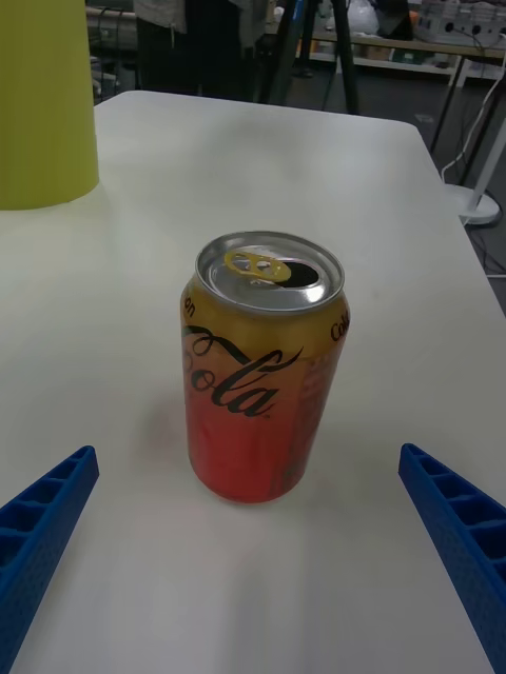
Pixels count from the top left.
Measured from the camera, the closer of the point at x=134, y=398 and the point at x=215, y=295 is the point at x=215, y=295.
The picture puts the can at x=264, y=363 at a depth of 14 centimetres.
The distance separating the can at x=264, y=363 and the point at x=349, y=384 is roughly 15 centimetres.
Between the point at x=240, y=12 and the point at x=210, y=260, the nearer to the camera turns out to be the point at x=210, y=260.
